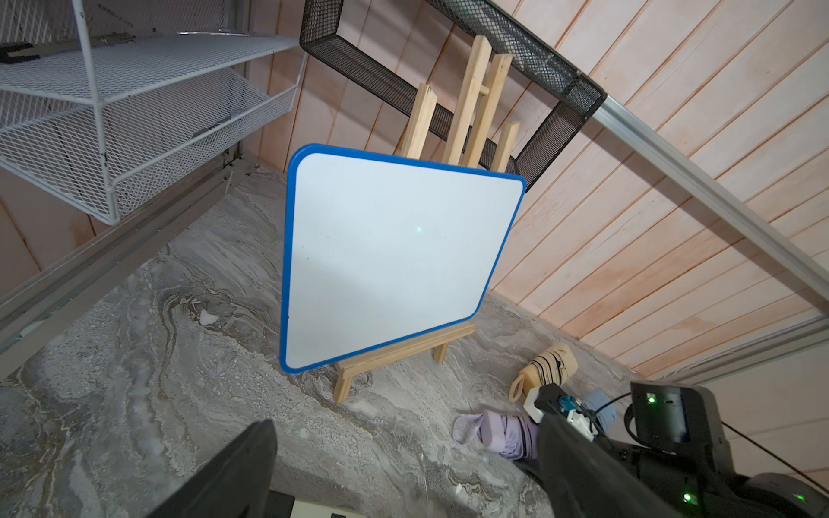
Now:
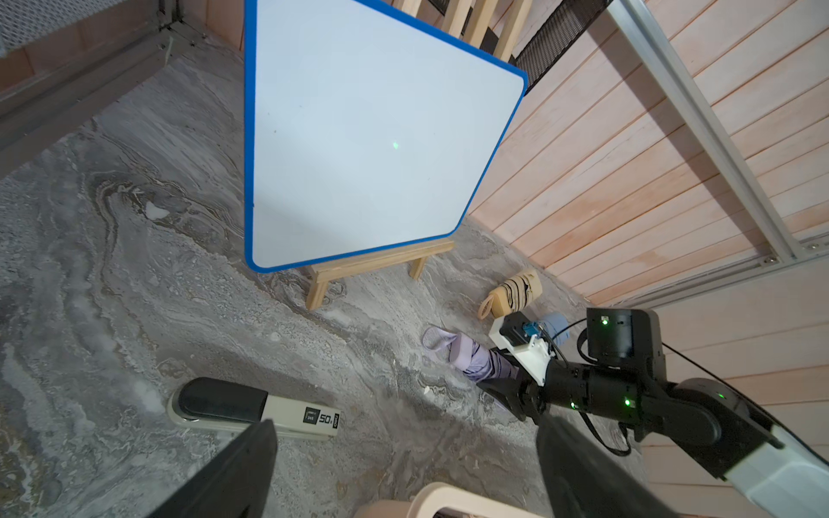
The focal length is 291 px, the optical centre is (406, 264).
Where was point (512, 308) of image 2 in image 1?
[545, 384]
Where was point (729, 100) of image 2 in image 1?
[733, 171]
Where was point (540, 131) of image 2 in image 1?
[550, 212]
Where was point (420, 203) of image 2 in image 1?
[437, 294]
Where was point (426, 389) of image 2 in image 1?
[458, 487]
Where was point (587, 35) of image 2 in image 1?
[580, 134]
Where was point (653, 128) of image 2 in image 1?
[663, 200]
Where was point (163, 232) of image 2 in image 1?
[212, 335]
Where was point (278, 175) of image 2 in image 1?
[309, 291]
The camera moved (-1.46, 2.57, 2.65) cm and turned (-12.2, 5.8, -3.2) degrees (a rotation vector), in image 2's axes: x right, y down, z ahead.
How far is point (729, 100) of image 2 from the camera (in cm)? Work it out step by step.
Same point in image 1: (733, 171)
Lens distortion: small, but non-square pixels can throw off triangulation
Depth: about 44.3 cm
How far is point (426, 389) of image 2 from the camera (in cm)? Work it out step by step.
Same point in image 1: (458, 487)
Lens distortion: small, but non-square pixels can throw off triangulation
Depth: about 40.5 cm
